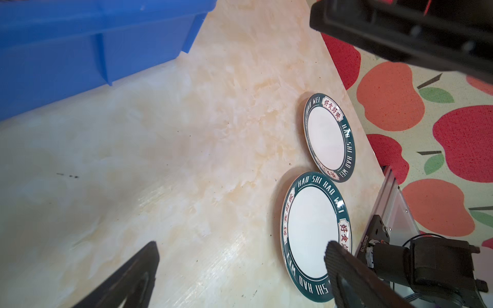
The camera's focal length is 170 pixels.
side offset from the fingertips to the blue plastic bin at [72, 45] (mm; positive means right): -106
forward gap from the jaw tips along the tool axis to the blue plastic bin (mm): 65
